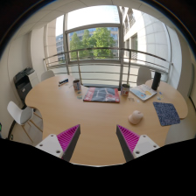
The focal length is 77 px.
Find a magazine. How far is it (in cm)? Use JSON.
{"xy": [101, 94], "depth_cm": 66.0}
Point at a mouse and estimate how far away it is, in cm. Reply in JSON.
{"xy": [136, 116], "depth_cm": 39.8}
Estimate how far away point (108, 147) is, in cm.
30.9
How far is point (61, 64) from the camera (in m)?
2.067
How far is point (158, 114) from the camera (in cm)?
42.6
